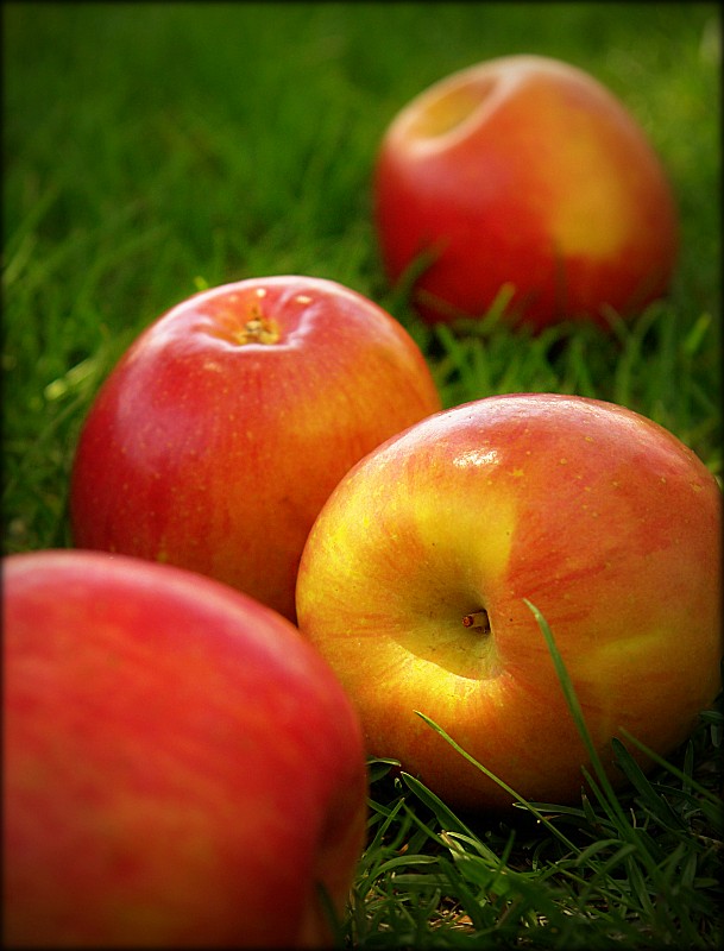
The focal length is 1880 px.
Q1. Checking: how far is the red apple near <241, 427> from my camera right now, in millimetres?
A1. Around 355 millimetres.

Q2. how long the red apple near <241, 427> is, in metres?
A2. Around 0.074 metres.

